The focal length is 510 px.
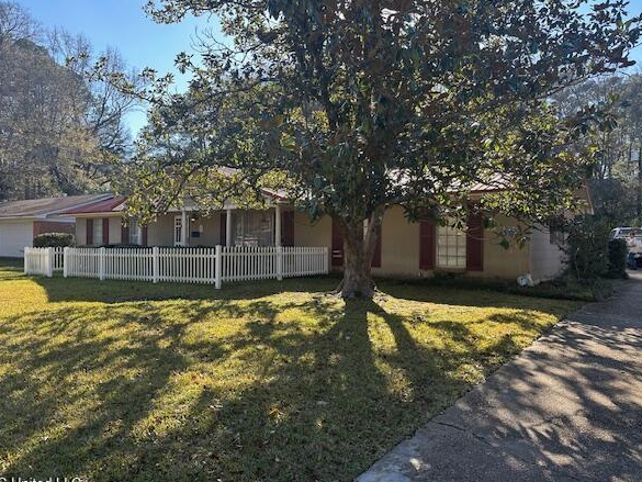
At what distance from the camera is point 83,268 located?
49.0 ft

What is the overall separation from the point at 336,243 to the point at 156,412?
1180 cm

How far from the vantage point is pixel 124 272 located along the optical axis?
45.8 feet

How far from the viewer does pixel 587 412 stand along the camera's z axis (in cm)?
412

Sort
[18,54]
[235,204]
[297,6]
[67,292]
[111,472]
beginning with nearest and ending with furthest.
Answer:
[111,472], [297,6], [67,292], [235,204], [18,54]

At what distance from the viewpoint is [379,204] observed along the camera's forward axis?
895 centimetres

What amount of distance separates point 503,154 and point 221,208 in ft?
21.5

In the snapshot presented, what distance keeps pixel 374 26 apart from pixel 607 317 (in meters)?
6.27

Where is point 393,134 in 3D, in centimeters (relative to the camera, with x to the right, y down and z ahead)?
(89, -131, 621)

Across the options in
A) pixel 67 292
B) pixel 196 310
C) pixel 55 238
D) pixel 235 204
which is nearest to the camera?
pixel 196 310

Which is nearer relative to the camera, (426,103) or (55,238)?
(426,103)

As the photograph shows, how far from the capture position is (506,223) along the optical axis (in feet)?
41.9

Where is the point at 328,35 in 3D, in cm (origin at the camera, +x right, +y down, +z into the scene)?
(10, -260, 642)

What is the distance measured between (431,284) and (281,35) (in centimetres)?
747

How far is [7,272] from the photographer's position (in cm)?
1736

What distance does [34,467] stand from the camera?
119 inches

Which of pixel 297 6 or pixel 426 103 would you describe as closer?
pixel 297 6

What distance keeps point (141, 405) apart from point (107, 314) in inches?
180

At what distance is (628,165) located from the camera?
39330 mm

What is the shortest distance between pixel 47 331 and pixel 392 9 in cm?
615

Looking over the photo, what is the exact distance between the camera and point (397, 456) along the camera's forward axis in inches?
130

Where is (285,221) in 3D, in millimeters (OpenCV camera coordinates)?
(-1154, -649, 16617)

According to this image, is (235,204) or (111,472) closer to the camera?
(111,472)
